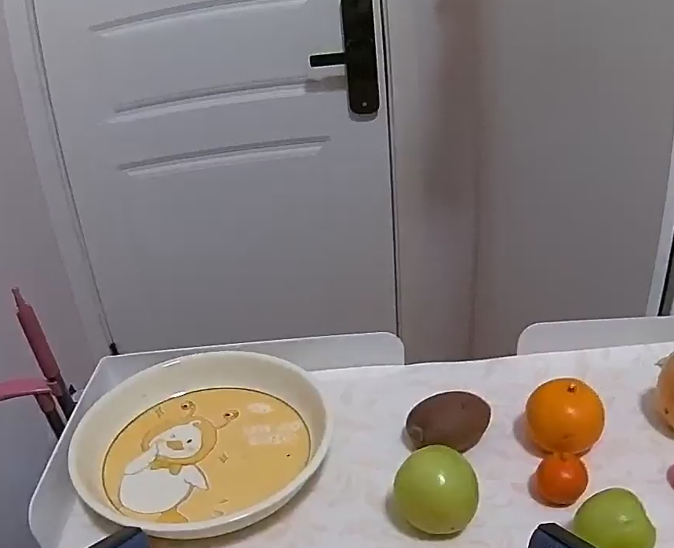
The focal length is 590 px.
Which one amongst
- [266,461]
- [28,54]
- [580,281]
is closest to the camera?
[266,461]

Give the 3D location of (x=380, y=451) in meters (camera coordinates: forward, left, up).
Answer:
(0.423, -0.033, -0.132)

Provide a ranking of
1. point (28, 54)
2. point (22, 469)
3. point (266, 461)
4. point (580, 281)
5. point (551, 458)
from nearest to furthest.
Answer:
point (551, 458), point (266, 461), point (580, 281), point (22, 469), point (28, 54)

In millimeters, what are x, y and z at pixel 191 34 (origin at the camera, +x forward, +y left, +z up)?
(1194, 314, 540)

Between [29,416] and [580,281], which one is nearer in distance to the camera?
[580,281]

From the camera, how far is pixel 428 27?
119.8 cm

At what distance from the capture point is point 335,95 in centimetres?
126.5

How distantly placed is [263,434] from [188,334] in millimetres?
1119

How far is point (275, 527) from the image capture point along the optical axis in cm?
36.2

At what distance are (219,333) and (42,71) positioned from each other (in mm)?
813

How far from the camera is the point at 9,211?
113.6 centimetres

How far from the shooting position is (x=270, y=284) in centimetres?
145.5

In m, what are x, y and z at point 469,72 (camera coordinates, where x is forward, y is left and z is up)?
(1.242, -0.290, 0.462)

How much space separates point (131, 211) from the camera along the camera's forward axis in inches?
53.33

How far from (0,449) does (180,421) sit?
2.546ft

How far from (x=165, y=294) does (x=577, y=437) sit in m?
1.238

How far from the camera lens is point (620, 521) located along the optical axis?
0.286 m

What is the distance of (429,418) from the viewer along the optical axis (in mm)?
407

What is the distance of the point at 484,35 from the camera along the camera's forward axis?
1.124m

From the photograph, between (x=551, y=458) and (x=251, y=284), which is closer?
(x=551, y=458)

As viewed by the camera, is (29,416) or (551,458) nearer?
(551,458)

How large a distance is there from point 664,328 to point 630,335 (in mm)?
39

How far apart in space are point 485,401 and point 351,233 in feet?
3.160
